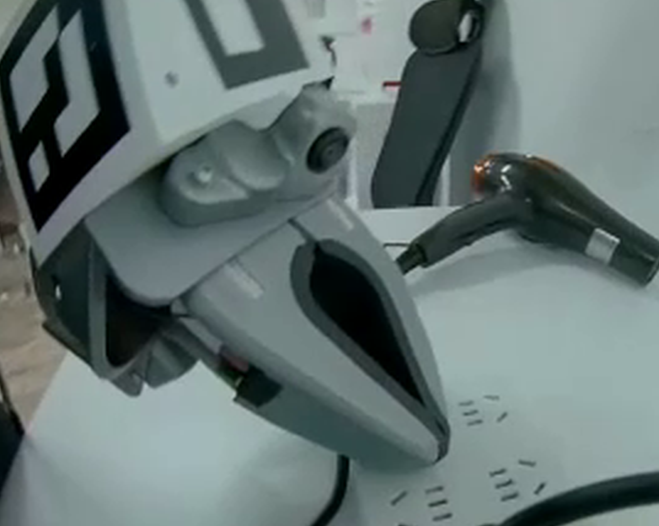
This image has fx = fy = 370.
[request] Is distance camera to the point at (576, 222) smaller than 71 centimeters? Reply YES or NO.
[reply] YES
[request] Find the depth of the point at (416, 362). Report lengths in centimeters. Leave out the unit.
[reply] 13.8
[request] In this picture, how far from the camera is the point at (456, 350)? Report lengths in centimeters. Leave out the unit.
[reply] 24.0
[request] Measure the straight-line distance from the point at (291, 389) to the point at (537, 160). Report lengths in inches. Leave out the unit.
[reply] 15.4
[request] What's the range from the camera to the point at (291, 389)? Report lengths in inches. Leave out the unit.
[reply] 4.4
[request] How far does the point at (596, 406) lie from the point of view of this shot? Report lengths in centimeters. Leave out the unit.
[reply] 16.8
